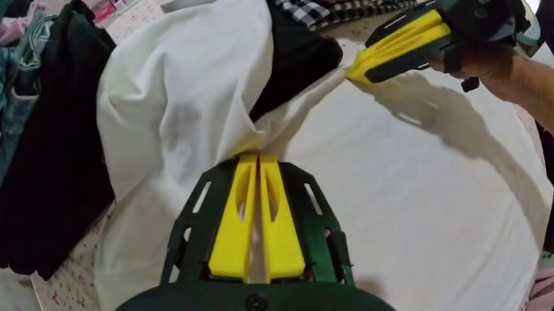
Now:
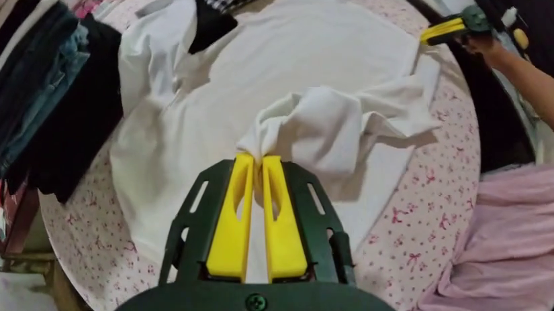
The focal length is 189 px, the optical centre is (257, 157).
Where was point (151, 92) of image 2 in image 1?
[166, 168]
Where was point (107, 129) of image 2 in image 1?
[93, 212]
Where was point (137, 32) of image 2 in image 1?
[149, 42]
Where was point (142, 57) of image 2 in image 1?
[150, 104]
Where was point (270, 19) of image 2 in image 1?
hidden
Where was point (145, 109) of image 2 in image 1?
[154, 200]
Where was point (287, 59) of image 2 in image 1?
[422, 157]
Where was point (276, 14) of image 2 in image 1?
hidden
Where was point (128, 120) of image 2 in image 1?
[126, 209]
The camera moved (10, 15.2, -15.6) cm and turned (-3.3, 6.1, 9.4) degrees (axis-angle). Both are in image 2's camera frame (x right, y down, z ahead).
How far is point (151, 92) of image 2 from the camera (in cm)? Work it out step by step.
Same point in image 1: (166, 168)
Lens distortion: too large to triangulate
Depth by eye ≈ 33.9 cm
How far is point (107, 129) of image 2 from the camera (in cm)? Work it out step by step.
Same point in image 1: (93, 212)
Lens distortion: too large to triangulate
Depth by eye ≈ 31.5 cm
